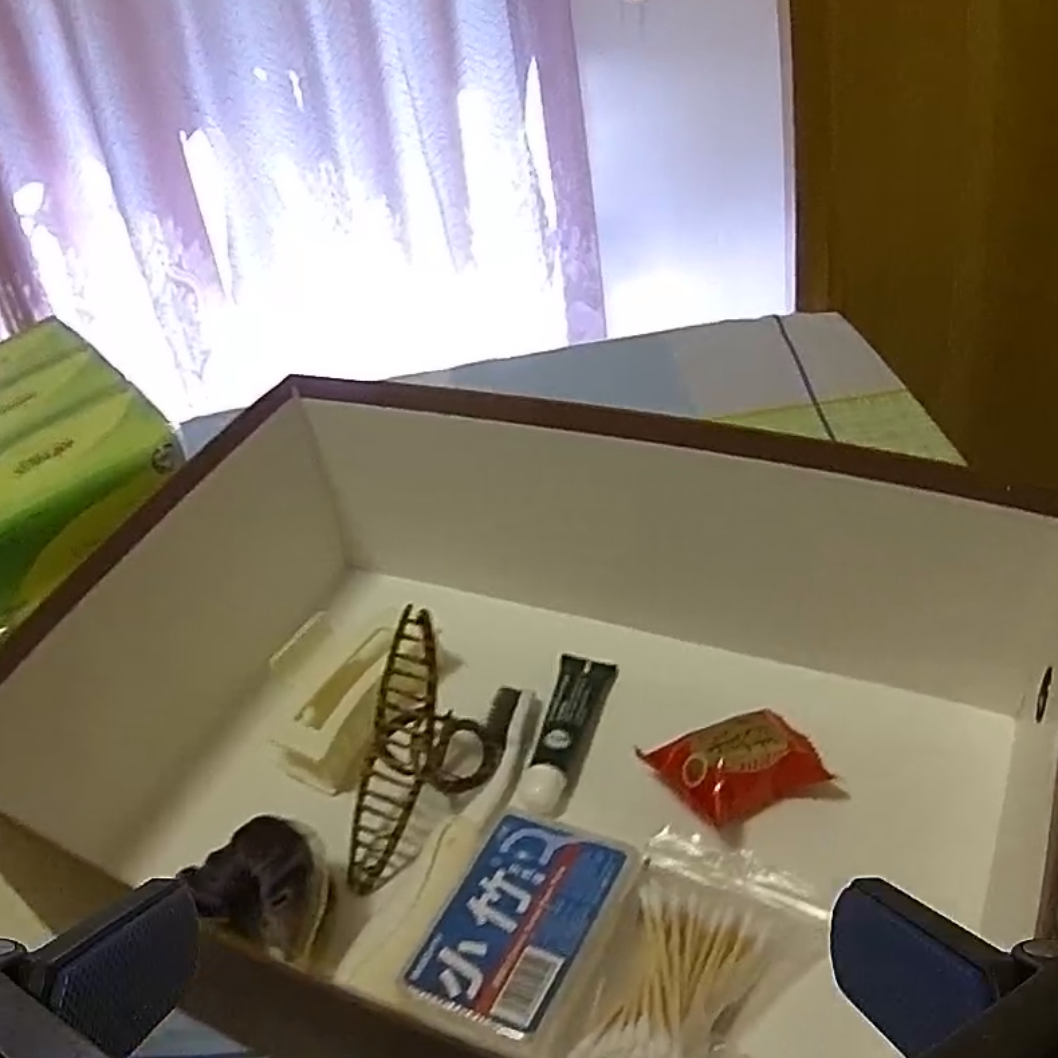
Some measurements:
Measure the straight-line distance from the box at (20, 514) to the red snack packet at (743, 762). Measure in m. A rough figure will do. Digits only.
0.35

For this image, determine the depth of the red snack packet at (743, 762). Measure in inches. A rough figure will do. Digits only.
14

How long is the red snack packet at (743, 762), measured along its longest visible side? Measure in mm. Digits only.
55

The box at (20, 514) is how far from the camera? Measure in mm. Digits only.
438

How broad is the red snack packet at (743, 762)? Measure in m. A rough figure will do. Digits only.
0.04

